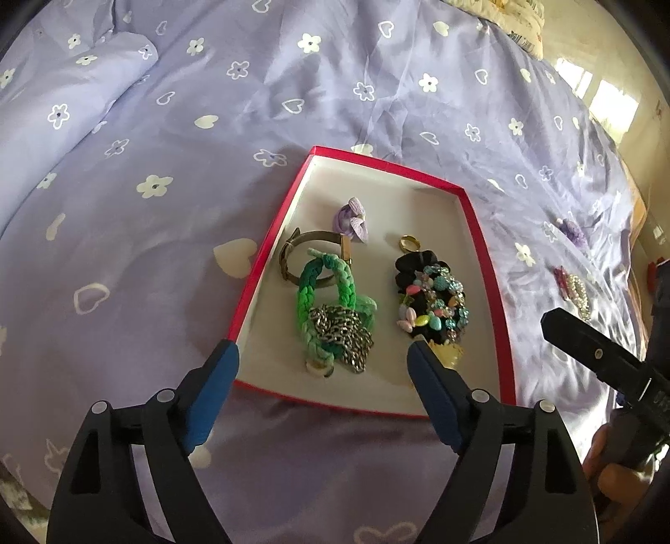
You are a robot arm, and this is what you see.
- How much extra depth does the lilac bedsheet at pixel (293,92) have over the black fabric scrunchie at pixel (419,268)? Round it. Spell it out.
- Six inches.
- How far does the camera sit from the red box at pixel (398,216)? Round it. Spell it out.
- Eleven inches.
- The ribbed lilac bow clip at pixel (352,220) or the surface at (421,310): which one is farther away from the camera?
- The ribbed lilac bow clip at pixel (352,220).
- For this image, determine the depth of the surface at (415,242). Round it. Spell it out.
- Ten inches.
- Not the pixel distance, the real one: how far is the black fabric scrunchie at pixel (419,268) from the ribbed lilac bow clip at pixel (352,220)? Round it. Spell it out.
- Three inches.
- Please give distance of the lilac bedsheet at pixel (293,92) from the red box at pixel (398,216). Round it. Spell it out.
- Eleven inches.
